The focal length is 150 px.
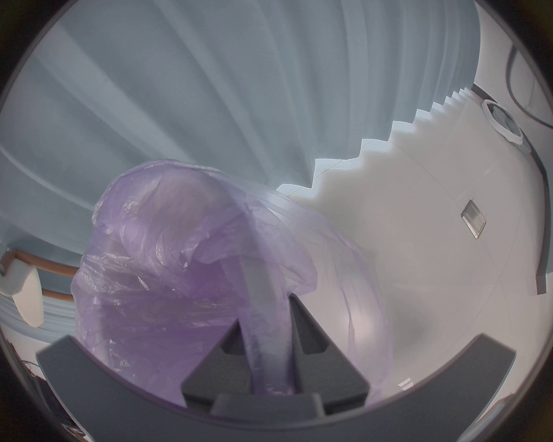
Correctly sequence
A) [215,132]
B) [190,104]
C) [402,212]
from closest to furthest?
[190,104]
[215,132]
[402,212]

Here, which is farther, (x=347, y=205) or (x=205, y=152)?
(x=347, y=205)

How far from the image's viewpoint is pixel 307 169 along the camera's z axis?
47.5 cm

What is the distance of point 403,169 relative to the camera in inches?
18.02

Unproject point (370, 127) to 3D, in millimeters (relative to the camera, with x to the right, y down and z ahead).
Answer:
(364, -365, 457)

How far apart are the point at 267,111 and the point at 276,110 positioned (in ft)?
0.07

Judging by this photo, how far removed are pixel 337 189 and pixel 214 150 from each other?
427 millimetres

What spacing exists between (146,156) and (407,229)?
0.75 m

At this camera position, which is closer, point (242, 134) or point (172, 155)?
point (172, 155)

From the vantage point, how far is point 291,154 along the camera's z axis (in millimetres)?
415

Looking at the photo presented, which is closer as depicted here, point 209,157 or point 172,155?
point 172,155

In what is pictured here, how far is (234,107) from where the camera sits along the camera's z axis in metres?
0.27

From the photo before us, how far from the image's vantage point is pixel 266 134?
0.34m

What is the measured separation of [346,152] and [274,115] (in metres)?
0.33

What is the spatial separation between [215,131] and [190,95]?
0.09 metres

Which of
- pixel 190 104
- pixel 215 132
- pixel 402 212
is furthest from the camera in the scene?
pixel 402 212

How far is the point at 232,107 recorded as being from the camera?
263mm

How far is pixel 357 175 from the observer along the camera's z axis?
51.1cm

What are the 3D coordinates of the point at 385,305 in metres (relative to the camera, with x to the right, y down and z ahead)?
(0.332, 0.254, 0.353)

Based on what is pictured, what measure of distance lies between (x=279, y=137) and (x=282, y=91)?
0.12m

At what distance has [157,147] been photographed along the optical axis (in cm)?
20.2

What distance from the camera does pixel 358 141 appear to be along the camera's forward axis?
43.7cm

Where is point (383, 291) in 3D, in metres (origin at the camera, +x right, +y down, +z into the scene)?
(0.326, 0.213, 0.365)
